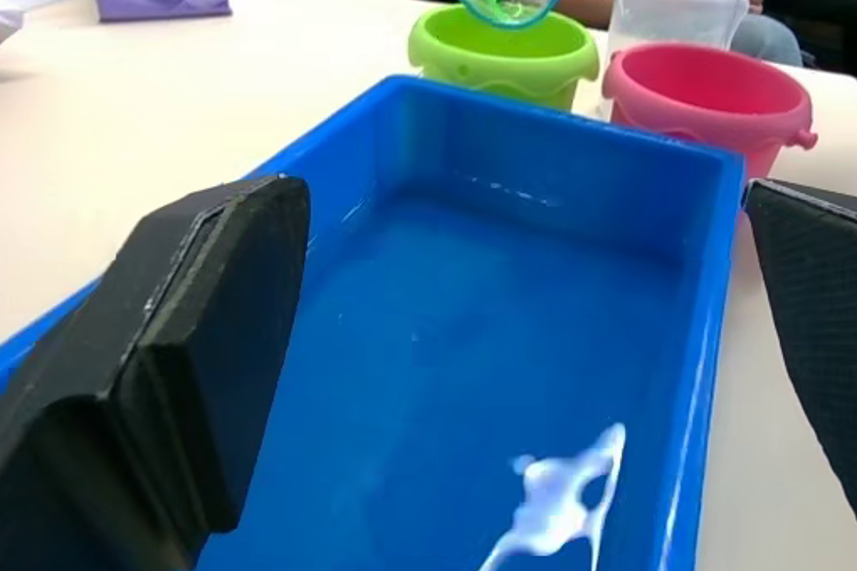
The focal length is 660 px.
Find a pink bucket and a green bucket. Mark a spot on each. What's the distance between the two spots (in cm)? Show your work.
Pink bucket: at (755, 98), depth ≈ 39.4 cm
Green bucket: at (535, 64), depth ≈ 36.5 cm
Offset in the image plane ≈ 13.5 cm
Depth offset = 39.4 - 36.5 = 2.9 cm
Total distance = √(offset in the image plane² + depth offset²) = √(13.5² + 2.9²) = 13.8 cm
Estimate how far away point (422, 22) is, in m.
0.389
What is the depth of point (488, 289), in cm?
33.0
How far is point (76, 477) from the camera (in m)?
0.055
